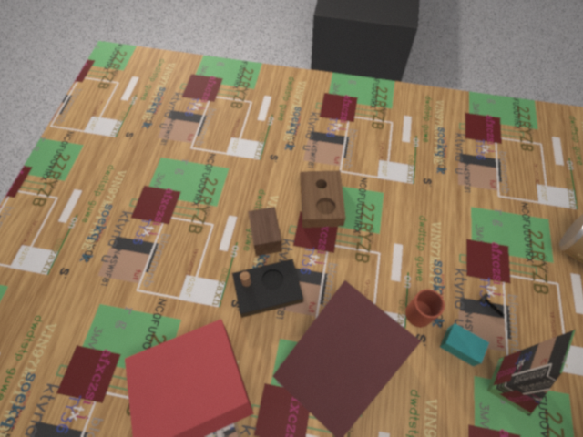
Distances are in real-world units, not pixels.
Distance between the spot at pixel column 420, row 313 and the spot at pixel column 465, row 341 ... 67 mm
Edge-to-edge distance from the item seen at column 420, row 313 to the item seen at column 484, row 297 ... 63 mm
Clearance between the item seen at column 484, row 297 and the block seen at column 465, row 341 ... 46 mm
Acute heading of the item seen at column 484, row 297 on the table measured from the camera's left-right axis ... 50 degrees
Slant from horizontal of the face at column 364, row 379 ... 31 degrees
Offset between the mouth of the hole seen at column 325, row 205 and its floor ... 11 mm
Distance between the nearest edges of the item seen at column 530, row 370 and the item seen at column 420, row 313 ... 88 mm
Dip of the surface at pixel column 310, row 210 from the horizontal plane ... 0 degrees
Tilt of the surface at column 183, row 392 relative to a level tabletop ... 19 degrees
